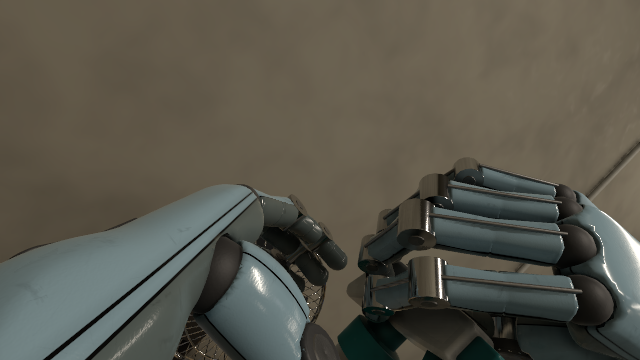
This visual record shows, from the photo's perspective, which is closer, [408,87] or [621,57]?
[408,87]

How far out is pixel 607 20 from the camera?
0.916 m

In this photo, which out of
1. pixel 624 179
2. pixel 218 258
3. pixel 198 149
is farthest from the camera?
pixel 624 179

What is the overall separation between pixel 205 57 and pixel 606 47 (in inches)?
43.54

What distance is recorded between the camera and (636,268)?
0.456 feet

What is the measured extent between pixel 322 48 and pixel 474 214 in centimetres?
53.2

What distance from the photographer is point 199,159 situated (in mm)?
602

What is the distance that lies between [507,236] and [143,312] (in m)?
0.139

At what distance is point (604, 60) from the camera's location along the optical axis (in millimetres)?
974

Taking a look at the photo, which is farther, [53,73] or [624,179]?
[624,179]

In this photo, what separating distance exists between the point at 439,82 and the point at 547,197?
2.170ft

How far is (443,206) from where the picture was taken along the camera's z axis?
6.42 inches

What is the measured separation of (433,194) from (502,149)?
901mm

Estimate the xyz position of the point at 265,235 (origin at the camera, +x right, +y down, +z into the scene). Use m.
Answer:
(-0.037, 0.037, 0.224)

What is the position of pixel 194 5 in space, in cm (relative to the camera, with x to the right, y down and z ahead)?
(-19.4, -26.9, 51.4)

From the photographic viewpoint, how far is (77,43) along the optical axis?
47.3 centimetres

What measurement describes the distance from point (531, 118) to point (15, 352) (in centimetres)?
111.0

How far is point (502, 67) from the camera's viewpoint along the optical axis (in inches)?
32.31

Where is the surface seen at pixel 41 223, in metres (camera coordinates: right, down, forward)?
(-0.449, 0.070, 0.536)

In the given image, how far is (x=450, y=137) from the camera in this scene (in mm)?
835

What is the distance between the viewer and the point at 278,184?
0.685 metres

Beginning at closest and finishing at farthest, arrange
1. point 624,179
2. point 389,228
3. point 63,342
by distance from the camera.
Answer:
point 63,342, point 389,228, point 624,179

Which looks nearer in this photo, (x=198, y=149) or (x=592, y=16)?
(x=198, y=149)
